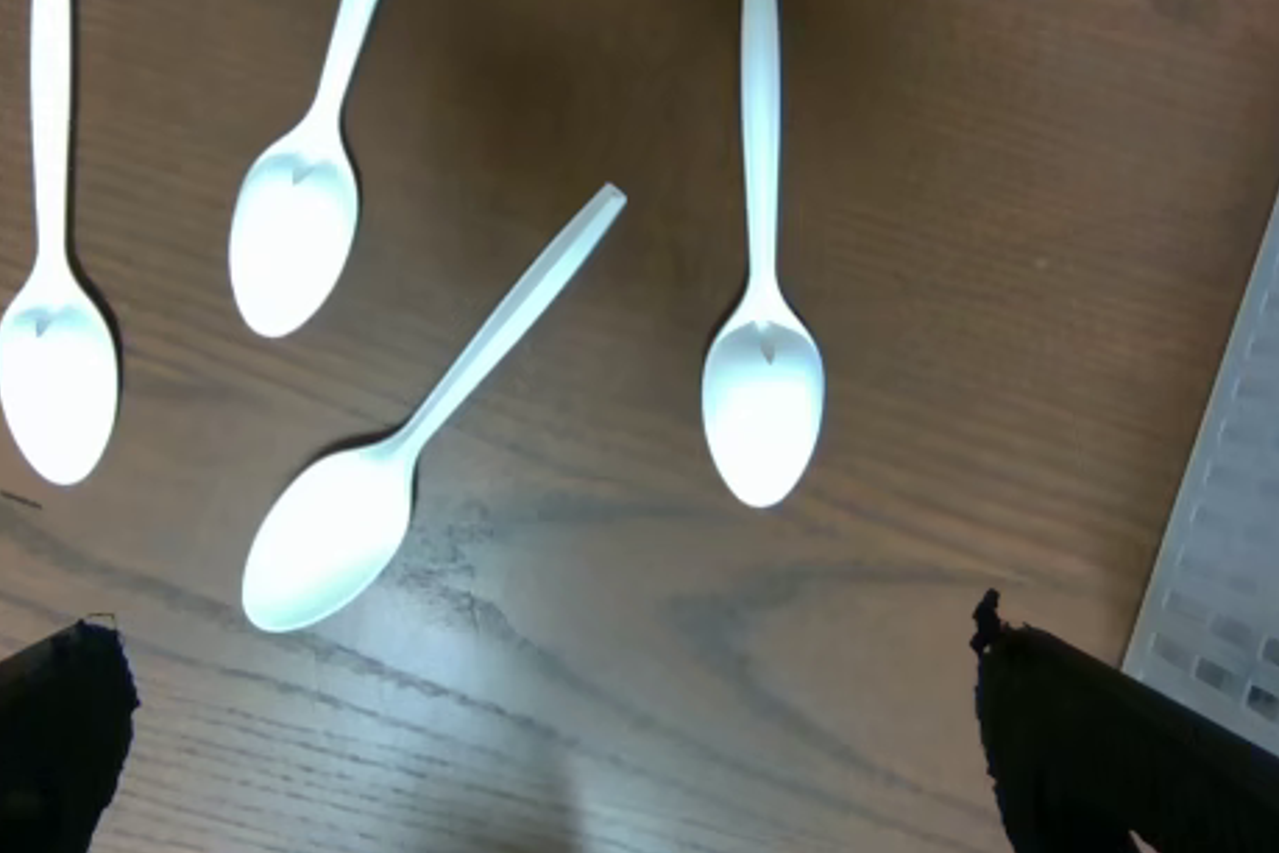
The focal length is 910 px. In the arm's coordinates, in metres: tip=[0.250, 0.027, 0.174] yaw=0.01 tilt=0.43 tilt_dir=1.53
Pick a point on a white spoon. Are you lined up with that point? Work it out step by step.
White spoon: at (764, 363)
Going straight down, the gripper lands at: (526, 447)
Error right in the picture: about 0.073 m
Error up in the picture: about 0.026 m
Picture right, in the arm's axes = (cos(yaw), sin(yaw)) = (cos(0.01), sin(0.01)) = (1.000, 0.010)
Picture up, in the arm's axes = (-sin(yaw), cos(yaw)) = (-0.010, 1.000)
Move = error right * picture right + error up * picture up = 0.073 * (1.000, 0.010) + 0.026 * (-0.010, 1.000) = (0.073, 0.027) m
Target = tip + move = (0.250, 0.027) + (0.073, 0.027) = (0.323, 0.054) m
Distance to move = sqrt(0.073^2 + 0.027^2) = 0.078 m
Lined up (within 0.02 m)? 0.078 >= 0.02, so no
